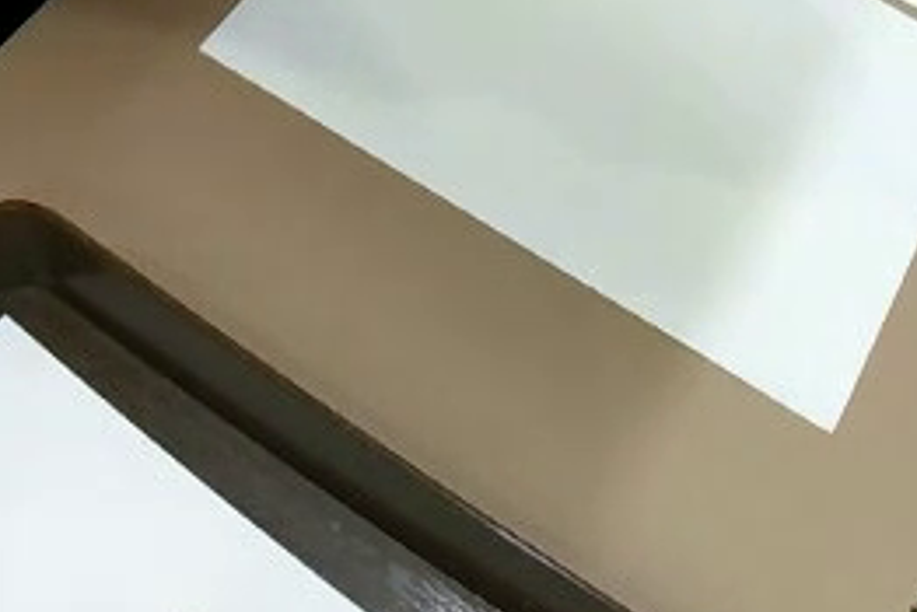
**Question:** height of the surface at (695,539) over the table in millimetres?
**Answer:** Around 0 millimetres

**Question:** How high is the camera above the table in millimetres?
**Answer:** Around 435 millimetres

